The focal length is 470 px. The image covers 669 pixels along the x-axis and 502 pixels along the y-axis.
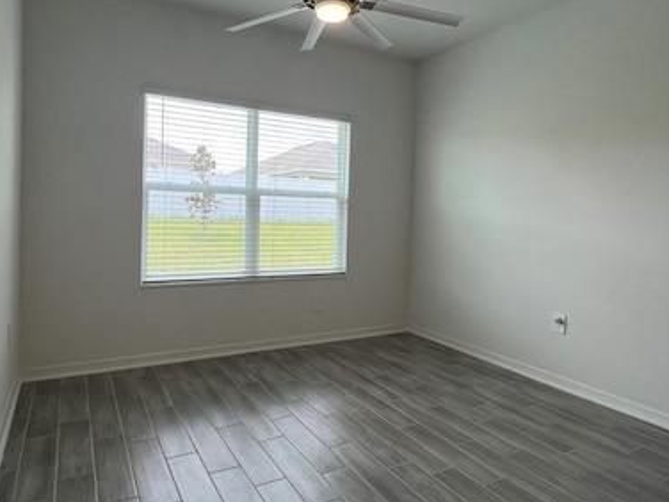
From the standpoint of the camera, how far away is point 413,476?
2.29 metres

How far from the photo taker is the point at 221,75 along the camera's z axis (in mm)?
3739

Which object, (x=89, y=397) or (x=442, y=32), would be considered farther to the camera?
(x=442, y=32)

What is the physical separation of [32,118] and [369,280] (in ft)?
10.2

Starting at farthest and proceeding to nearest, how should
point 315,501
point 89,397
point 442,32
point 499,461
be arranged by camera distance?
1. point 442,32
2. point 89,397
3. point 499,461
4. point 315,501

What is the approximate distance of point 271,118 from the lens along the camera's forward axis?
13.2 ft

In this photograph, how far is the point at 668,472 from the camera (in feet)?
7.84

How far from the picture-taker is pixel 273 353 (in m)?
4.08

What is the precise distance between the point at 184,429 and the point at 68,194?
186cm

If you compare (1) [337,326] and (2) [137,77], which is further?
(1) [337,326]

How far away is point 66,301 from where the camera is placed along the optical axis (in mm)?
3360

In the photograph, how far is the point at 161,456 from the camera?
2.39 m

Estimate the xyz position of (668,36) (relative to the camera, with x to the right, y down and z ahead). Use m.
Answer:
(2.00, -1.29, 2.76)

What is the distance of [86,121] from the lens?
130 inches

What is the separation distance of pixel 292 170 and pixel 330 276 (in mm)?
1060

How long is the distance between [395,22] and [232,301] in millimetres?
2676

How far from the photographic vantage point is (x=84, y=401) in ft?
9.75

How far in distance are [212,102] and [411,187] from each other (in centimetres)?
219

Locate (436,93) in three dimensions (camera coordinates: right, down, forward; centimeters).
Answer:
(100, -156, 454)

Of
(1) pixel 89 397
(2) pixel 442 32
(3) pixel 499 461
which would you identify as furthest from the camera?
(2) pixel 442 32

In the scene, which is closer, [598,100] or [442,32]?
[598,100]

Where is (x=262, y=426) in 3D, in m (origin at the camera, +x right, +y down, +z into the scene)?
(-0.41, 0.99, 2.74)

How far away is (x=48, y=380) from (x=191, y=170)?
1.81 meters
